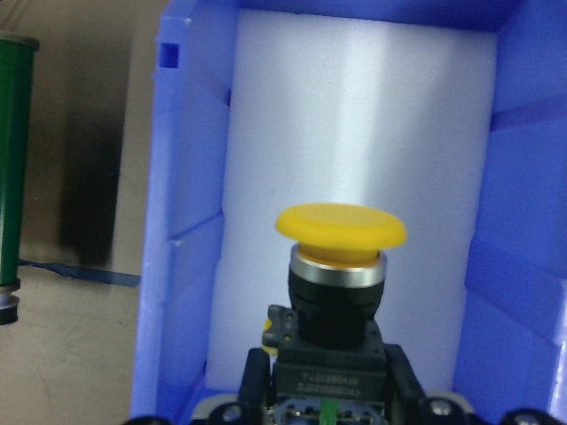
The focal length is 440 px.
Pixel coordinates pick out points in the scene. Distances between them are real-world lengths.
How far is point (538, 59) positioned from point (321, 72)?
126 millimetres

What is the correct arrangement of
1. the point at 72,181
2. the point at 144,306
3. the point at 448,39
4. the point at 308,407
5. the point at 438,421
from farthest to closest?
the point at 72,181, the point at 448,39, the point at 144,306, the point at 308,407, the point at 438,421

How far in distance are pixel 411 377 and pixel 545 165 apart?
0.15 m

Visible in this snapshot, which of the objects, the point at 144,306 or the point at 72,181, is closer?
the point at 144,306

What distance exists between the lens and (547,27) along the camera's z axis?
228mm

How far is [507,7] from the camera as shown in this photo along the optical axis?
10.30 inches

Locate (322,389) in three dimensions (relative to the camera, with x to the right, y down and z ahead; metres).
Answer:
(0.011, 0.052, 0.127)

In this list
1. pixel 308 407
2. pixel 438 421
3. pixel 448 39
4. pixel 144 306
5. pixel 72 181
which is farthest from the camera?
pixel 72 181

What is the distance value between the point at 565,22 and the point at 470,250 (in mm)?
143

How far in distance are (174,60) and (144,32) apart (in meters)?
0.16

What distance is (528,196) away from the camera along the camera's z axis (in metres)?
0.23

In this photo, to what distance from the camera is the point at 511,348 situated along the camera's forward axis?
237mm

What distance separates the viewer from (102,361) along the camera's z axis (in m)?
0.35

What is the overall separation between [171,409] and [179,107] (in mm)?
155

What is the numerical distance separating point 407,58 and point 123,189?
0.733 ft

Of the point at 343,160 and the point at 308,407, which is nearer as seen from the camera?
the point at 308,407

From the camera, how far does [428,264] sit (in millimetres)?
295

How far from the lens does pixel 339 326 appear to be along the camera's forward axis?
0.13 meters

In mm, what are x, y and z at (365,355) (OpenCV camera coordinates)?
(24, 42, 128)

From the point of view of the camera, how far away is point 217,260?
29.6 centimetres

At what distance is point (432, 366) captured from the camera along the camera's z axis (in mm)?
302

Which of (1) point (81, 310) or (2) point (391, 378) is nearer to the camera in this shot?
(2) point (391, 378)

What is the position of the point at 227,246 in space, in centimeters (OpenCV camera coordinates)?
(-3.9, 2.4, 29.9)
